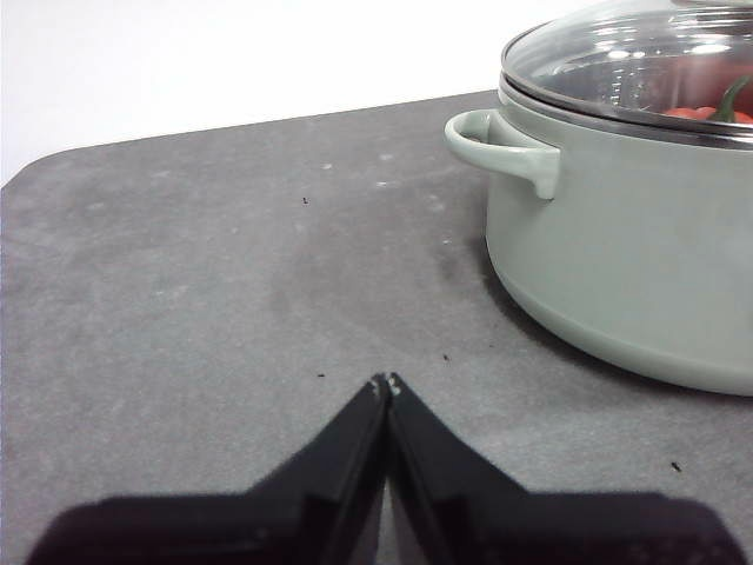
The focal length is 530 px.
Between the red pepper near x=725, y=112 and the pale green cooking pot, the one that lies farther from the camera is the red pepper.
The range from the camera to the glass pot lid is 13.7 inches.
